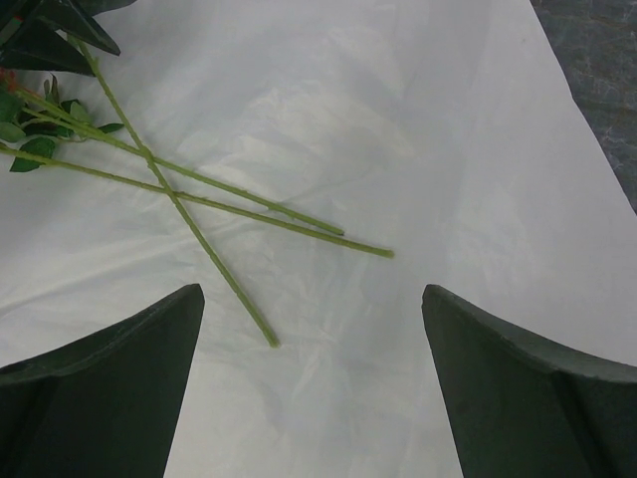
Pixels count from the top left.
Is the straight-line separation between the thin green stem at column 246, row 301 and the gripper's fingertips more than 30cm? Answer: no
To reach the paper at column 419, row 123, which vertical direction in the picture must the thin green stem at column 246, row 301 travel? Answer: up
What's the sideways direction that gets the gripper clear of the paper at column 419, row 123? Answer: left
